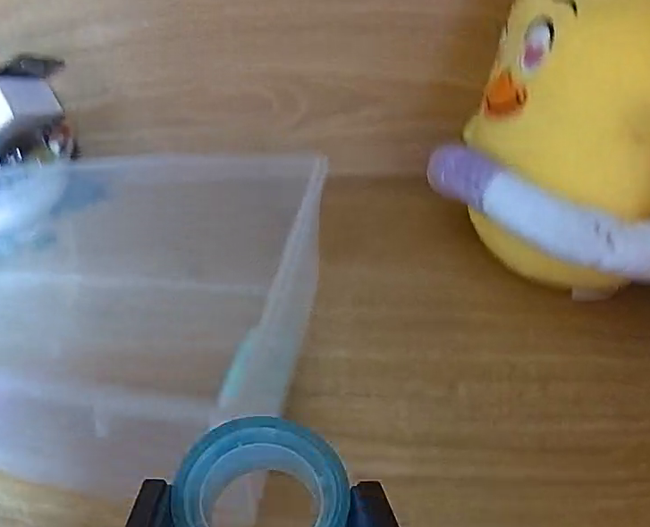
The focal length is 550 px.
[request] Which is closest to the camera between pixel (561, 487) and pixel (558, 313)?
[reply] pixel (561, 487)
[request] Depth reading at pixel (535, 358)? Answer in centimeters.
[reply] 25 cm
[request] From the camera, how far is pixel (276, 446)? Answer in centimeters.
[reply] 12 cm
